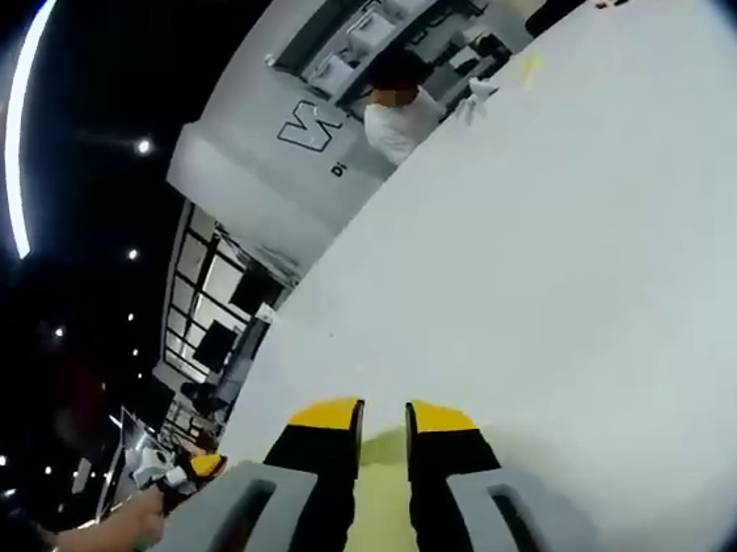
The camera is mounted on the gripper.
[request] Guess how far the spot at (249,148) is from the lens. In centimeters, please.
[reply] ~234.2 cm
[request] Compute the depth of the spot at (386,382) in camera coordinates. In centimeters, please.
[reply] ~23.0 cm
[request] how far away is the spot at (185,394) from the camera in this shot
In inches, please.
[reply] ~107.5 in
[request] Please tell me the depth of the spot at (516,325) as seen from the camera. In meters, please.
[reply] ~0.151 m
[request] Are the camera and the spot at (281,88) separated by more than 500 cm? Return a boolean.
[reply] false
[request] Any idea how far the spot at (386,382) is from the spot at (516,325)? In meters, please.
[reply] ~0.125 m
